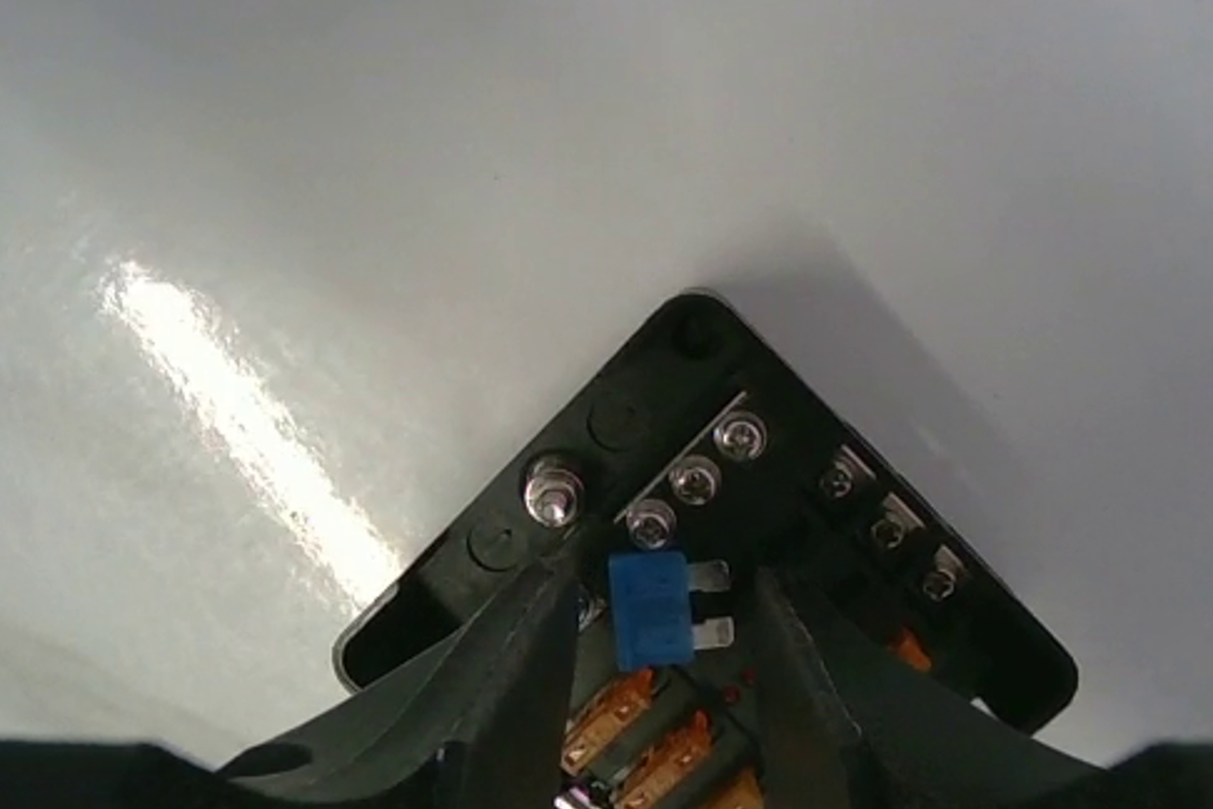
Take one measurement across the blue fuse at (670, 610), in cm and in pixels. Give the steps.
Physical size ~ 1.7 cm
Endpoints: (667, 553), (674, 665)
Size in pixels = sqrt((674 - 667)**2 + (665 - 553)**2) = 112 px
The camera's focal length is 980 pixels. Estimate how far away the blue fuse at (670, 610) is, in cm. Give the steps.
Depth = focal length * physical size / size in pixels = 980 * 1.7 / 112 = 14.9 cm
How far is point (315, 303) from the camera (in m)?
0.174
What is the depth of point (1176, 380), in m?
0.172
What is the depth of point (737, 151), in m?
0.166
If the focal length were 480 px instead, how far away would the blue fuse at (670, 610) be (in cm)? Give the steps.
Depth = focal length * physical size / size in pixels = 480 * 1.7 / 112 = 7.3 cm
